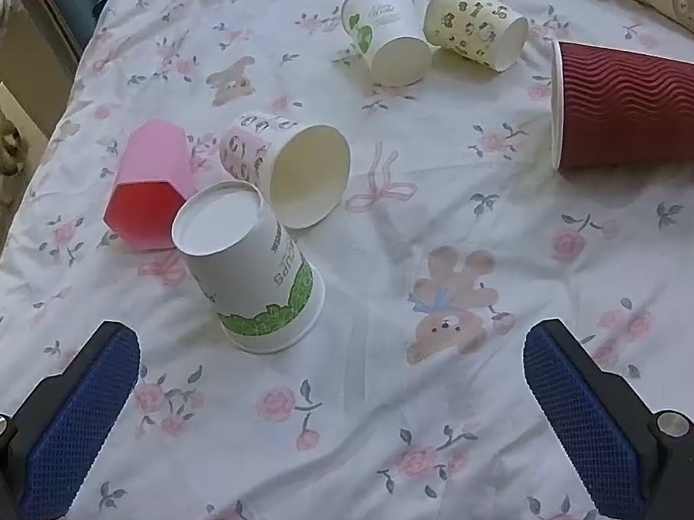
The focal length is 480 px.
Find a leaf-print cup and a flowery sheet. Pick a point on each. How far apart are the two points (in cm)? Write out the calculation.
Leaf-print cup: pixel (244, 261), depth ≈ 23.1 cm
Flowery sheet: pixel (343, 490), depth ≈ 19.5 cm
Gap in the image plane ≈ 11.9 cm
Depth gap = 23.1 − 19.5 = 3.6 cm
Total distance = √(gap in the image plane² + depth gap²) = √(11.9² + 3.6²) = 12.4 cm
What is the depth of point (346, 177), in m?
0.33
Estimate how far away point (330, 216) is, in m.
0.33
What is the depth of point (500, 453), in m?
0.19
